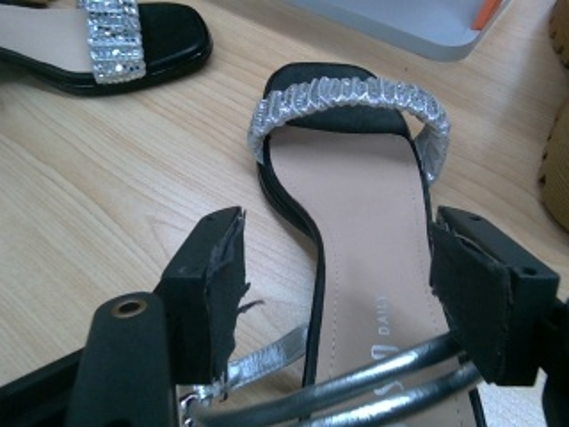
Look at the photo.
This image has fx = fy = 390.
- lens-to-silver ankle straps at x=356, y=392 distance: 9 cm
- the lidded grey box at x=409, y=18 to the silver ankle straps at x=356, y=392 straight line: 27 cm
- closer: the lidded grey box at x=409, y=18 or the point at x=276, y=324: the point at x=276, y=324
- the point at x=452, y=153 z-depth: 22 cm
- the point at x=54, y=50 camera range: 26 cm
